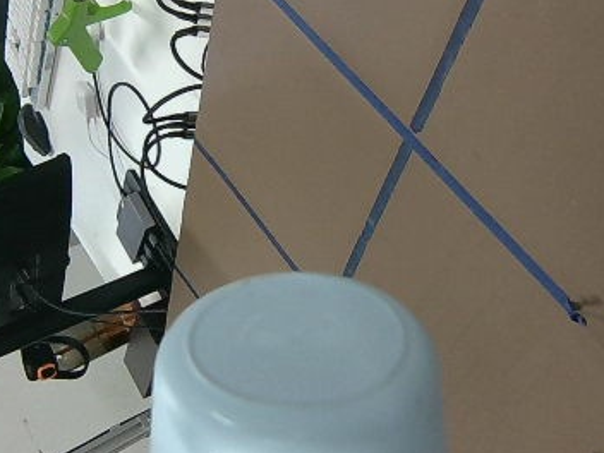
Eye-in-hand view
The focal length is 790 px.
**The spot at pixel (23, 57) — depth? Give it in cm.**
Somewhere near 134.2 centimeters.

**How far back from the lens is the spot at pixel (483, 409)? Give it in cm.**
It's 60.3 centimeters away.

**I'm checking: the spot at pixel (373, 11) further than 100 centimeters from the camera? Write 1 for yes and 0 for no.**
0

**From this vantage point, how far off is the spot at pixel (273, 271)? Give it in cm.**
Approximately 79.7 centimeters.

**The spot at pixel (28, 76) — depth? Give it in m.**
Close to 1.345 meters.

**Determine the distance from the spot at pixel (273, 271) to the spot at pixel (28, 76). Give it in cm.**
Just about 76.7 centimeters.

